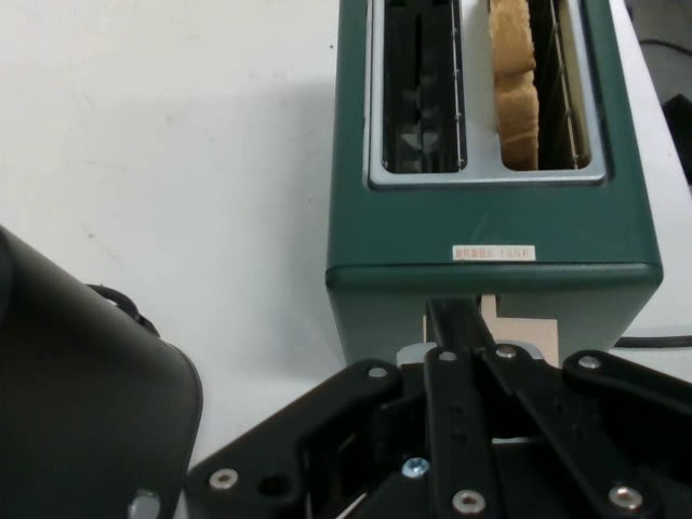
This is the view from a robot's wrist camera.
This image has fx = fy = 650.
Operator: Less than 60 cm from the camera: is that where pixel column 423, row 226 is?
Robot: Yes
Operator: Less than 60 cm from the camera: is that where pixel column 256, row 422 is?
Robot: Yes
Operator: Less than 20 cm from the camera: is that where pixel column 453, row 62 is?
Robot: No
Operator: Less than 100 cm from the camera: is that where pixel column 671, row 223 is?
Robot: Yes
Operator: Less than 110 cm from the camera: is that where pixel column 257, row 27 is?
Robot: Yes
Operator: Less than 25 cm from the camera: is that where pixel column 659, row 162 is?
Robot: No
